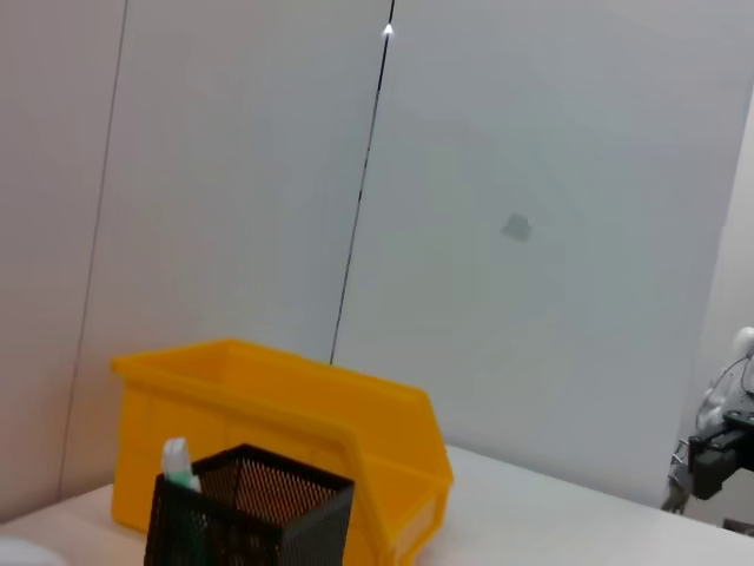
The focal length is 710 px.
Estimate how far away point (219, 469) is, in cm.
37.9
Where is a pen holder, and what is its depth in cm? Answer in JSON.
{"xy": [286, 498], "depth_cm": 38.6}
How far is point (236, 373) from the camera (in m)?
0.59
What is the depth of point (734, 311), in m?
2.18
